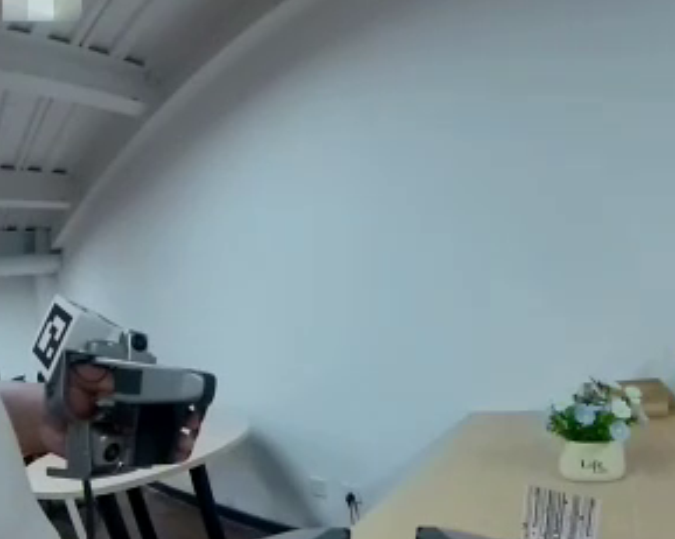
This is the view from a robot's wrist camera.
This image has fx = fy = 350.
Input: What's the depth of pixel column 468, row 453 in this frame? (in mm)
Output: Pixel column 468, row 453 sits about 723 mm away.
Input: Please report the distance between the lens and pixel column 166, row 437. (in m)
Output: I'd say 0.276 m.
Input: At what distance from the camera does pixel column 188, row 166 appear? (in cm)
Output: 223.8 cm, roughly.
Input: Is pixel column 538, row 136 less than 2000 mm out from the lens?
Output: yep
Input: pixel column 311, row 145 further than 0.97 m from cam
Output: yep
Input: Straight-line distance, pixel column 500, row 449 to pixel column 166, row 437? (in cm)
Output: I'd say 74.8 cm.
